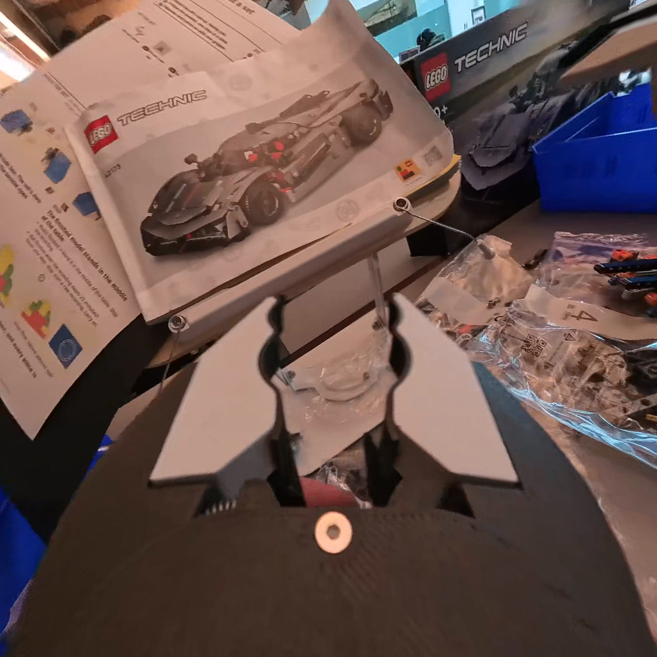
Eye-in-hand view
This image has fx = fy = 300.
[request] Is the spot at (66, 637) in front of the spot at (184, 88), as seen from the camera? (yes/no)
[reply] yes
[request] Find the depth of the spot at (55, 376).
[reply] about 0.250 metres
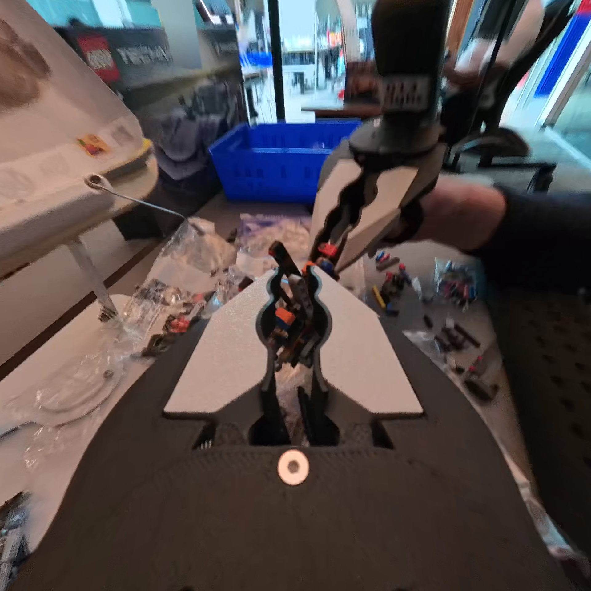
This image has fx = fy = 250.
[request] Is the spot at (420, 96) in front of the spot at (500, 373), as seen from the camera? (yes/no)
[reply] yes
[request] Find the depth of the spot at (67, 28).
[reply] about 0.265 metres
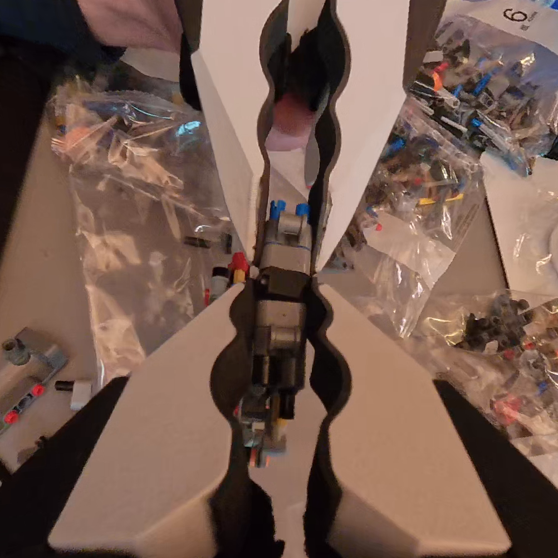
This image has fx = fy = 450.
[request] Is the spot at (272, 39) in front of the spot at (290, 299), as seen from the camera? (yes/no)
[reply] no
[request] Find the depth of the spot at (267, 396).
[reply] about 0.127 metres
